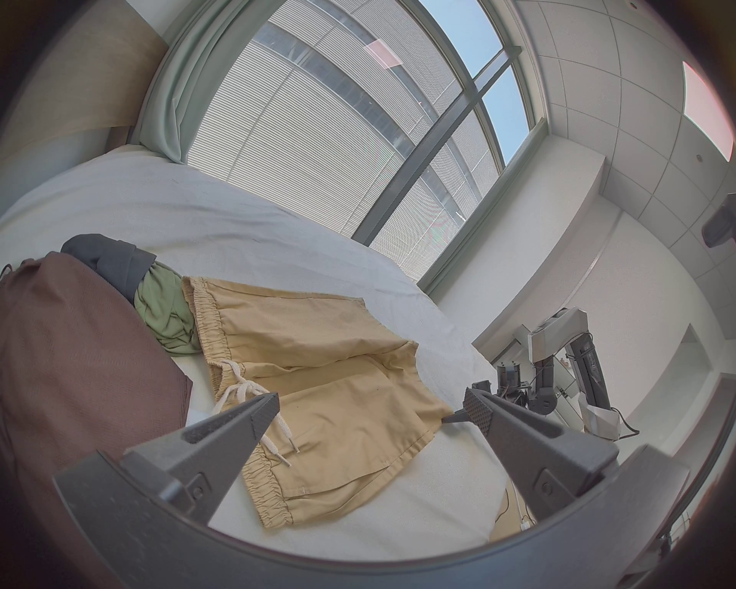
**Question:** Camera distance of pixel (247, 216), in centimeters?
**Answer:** It's about 60.3 centimeters away.

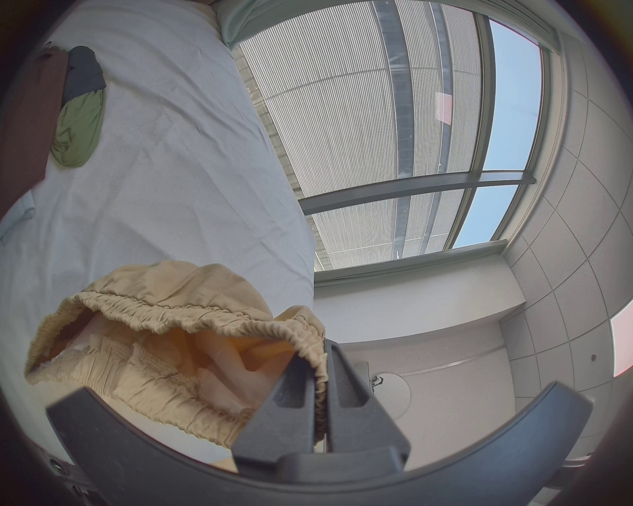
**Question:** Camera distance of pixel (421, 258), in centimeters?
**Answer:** It's about 184.4 centimeters away.

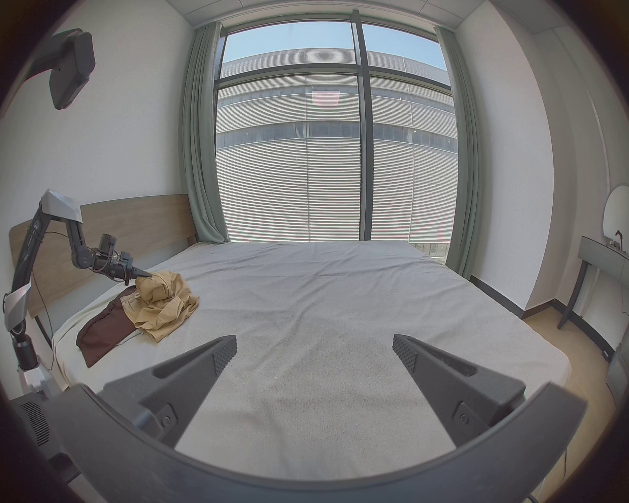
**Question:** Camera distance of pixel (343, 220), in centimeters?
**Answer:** It's about 155.5 centimeters away.

